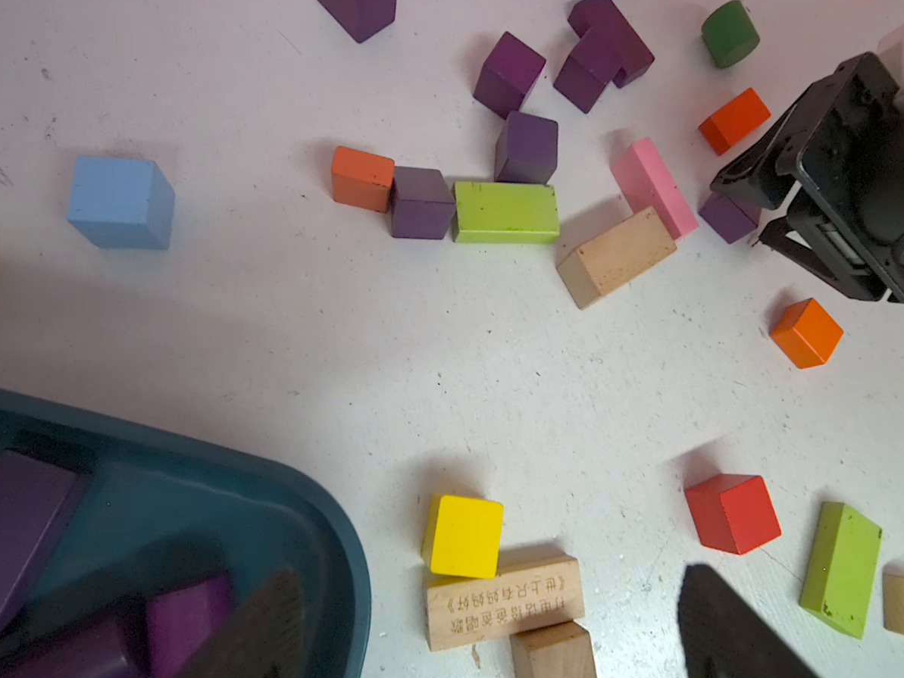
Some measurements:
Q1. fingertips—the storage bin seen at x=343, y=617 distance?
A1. Around 4.8 in

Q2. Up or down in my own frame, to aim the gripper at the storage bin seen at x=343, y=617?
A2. Down

